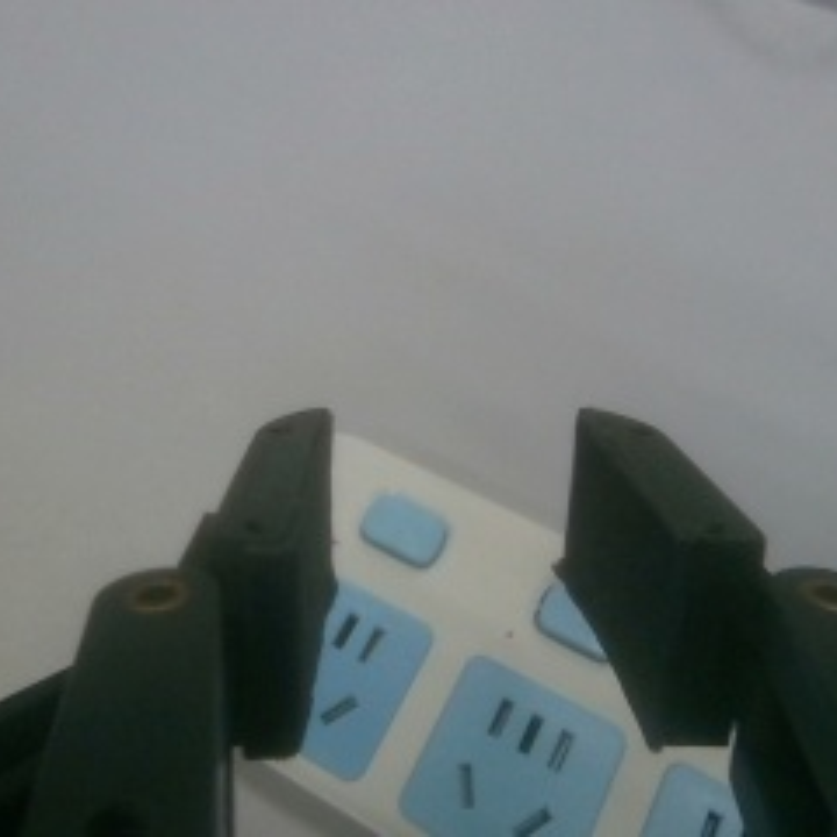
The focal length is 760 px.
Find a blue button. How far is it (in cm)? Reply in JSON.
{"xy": [406, 528], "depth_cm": 16.7}
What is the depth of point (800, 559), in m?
0.190
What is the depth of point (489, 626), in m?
0.157
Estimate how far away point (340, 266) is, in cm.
23.7
